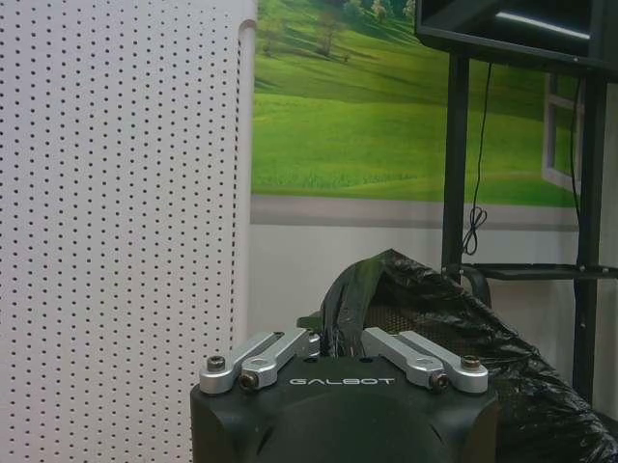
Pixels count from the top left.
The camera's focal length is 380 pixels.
Query: Between point x=484, y=188 and point x=126, y=215, which is nearer the lens?
Result: point x=126, y=215
Query: Along the viewing direction, how far away is point x=457, y=237 in mm?
Result: 1079 millimetres
Query: Would point x=41, y=270 be more than 1000 millimetres from the camera in this shot? Answer yes or no.
Result: no
Query: Need to know if point x=586, y=318 is further from the camera than point x=72, y=446. Answer yes or no.
Result: yes
Query: Depth reading at point x=177, y=60 in mm?
Result: 529 millimetres
